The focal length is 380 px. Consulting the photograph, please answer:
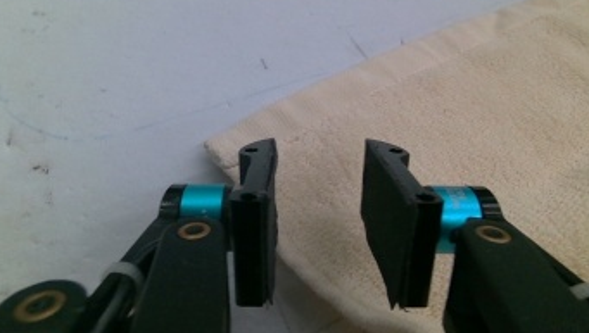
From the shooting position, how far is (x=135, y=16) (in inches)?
5.71

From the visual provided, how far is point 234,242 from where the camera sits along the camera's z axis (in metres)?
0.075

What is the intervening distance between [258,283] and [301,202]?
5.0 cm

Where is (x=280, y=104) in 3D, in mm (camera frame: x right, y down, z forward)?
(-5, -23, 140)

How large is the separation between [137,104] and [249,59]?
4.6cm

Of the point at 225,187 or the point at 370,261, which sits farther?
the point at 370,261

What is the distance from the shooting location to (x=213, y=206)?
80mm

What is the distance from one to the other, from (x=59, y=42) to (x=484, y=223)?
148mm

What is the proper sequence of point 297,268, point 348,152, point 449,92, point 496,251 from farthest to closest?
point 449,92 > point 348,152 > point 297,268 > point 496,251

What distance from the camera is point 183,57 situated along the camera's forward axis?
14.1 cm

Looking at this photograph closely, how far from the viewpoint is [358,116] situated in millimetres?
144

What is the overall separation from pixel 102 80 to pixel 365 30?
111 mm

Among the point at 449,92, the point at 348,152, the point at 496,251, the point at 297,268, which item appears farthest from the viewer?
the point at 449,92

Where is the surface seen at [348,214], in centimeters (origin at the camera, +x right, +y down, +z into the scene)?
(1.8, 1.6, 12.6)

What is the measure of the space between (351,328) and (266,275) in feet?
0.155

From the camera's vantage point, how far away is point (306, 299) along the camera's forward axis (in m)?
0.111

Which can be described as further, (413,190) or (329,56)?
(329,56)

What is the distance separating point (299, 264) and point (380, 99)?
0.075 metres

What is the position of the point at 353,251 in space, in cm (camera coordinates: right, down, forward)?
(1.9, 2.7, 12.0)

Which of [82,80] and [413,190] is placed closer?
[413,190]

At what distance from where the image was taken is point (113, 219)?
11.0cm

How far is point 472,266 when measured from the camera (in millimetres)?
67

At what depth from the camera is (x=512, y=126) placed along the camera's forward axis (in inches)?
6.21
